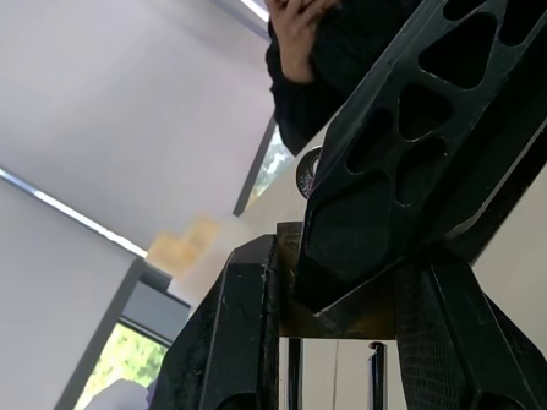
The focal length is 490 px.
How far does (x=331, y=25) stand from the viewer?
3.081 ft

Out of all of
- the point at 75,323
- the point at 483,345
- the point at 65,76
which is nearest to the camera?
the point at 483,345

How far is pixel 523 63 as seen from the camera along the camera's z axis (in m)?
0.071

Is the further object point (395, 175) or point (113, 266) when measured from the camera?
point (113, 266)

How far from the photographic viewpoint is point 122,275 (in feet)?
3.063

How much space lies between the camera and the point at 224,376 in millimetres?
60

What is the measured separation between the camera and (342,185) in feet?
0.278

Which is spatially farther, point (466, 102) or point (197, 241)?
point (197, 241)

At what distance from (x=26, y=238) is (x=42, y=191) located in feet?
0.340

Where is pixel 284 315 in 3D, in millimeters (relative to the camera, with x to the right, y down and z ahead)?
(2, 19, 84)

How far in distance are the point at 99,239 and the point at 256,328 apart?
95.1 cm

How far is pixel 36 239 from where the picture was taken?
0.887m

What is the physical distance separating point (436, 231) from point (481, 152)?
0.015m

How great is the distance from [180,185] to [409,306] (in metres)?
1.062

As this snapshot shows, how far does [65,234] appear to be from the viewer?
0.921 m

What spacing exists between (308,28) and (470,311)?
876 mm

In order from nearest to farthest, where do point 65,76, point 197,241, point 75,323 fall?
1. point 197,241
2. point 75,323
3. point 65,76

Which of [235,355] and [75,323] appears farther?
[75,323]

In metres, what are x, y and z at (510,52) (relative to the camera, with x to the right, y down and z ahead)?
(0.036, -0.023, 0.071)

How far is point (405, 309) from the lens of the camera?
7.7 centimetres

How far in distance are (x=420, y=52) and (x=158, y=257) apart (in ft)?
2.110

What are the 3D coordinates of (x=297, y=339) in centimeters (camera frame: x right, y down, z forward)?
(0.5, 2.6, 9.2)

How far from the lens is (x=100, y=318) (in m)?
0.862
